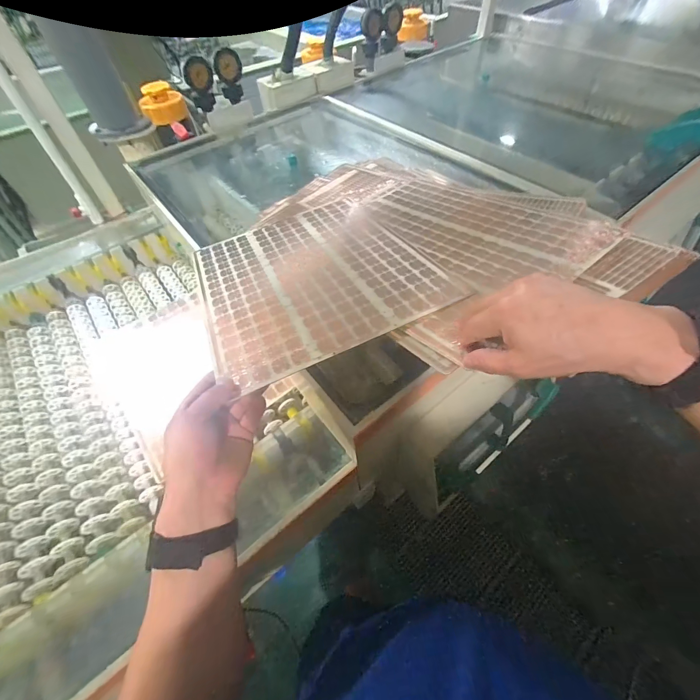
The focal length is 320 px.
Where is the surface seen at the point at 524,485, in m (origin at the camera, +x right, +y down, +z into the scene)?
(0.371, 0.289, 0.681)

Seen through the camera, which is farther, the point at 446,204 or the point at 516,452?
the point at 516,452

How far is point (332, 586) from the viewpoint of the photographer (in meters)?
0.618

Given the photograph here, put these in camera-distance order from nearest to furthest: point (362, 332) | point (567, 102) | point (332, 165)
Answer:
1. point (362, 332)
2. point (332, 165)
3. point (567, 102)

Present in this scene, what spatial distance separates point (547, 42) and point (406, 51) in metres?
0.501

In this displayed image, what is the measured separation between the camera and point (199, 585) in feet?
0.925

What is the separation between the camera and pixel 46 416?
25.01 inches

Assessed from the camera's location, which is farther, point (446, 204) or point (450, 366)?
point (446, 204)

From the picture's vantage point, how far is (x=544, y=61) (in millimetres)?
1184

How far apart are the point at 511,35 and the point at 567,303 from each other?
1.534m

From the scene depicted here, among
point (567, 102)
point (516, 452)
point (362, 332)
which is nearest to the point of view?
point (362, 332)

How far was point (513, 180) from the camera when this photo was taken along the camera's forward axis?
0.707m

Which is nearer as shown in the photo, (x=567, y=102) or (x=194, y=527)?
(x=194, y=527)

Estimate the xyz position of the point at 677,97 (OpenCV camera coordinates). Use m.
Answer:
(0.989, -0.762, 0.965)

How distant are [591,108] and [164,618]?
1702mm

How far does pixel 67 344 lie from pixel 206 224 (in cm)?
43.6

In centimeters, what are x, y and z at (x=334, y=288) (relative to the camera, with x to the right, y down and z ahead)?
(-2.2, -8.9, 45.9)

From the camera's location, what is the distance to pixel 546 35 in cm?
113.9

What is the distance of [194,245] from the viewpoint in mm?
631

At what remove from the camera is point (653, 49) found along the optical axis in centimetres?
102.5

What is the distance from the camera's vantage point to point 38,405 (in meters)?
0.649

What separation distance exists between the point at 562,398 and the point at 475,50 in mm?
1432

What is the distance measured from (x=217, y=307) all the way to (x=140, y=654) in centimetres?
37.8
